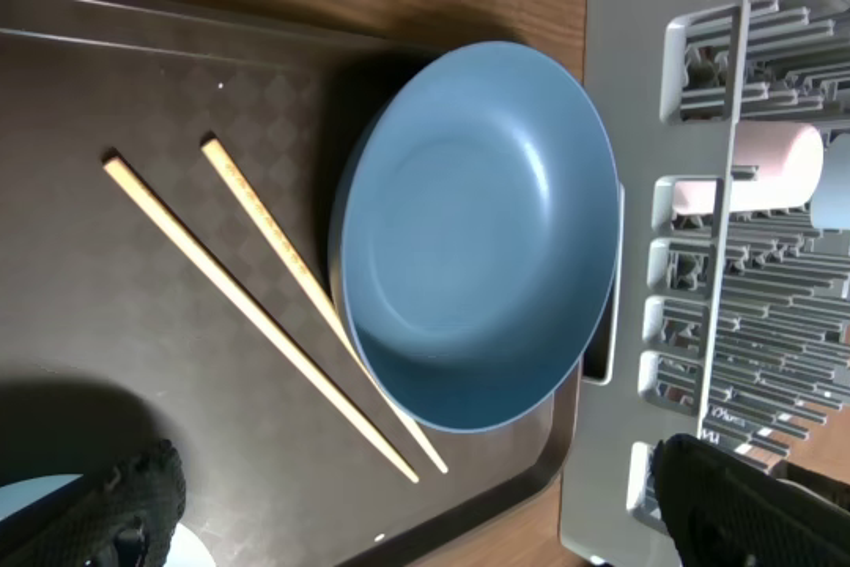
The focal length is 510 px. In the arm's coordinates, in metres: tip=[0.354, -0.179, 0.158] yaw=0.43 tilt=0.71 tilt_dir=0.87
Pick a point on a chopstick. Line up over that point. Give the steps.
Chopstick: at (115, 166)
Where the gripper would land: (183, 307)
Error right in the image ≈ -0.022 m
Error up in the image ≈ 0.060 m
Image right, in the arm's axes = (cos(yaw), sin(yaw)) = (cos(0.43), sin(0.43)) = (0.909, 0.417)
Image up, in the arm's axes = (-sin(yaw), cos(yaw)) = (-0.417, 0.909)
Move = error right * image right + error up * image up = -0.022 * (0.909, 0.417) + 0.060 * (-0.417, 0.909) = (-0.045, 0.045) m
New position = tip + move = (0.354, -0.179) + (-0.045, 0.045) = (0.309, -0.134) m
Distance to move = sqrt((-0.045)^2 + 0.045^2) = 0.064 m
Already lined up (within 0.02 m)? 0.064 >= 0.02, so no
